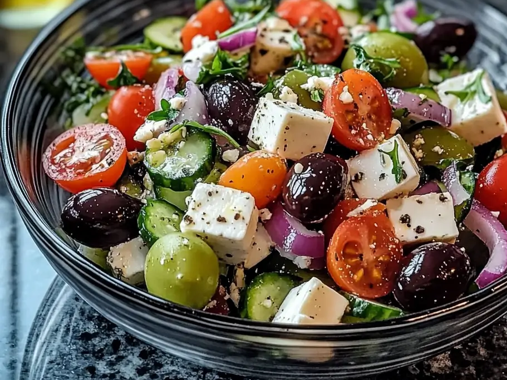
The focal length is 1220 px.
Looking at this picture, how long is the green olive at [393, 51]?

Approximately 0.031 metres.

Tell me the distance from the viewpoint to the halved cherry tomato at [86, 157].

Approximately 0.468 metres.

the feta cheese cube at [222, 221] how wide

Approximately 0.023 metres.

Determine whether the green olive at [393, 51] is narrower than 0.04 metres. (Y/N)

Y.

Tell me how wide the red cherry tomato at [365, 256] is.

Approximately 0.029 metres.

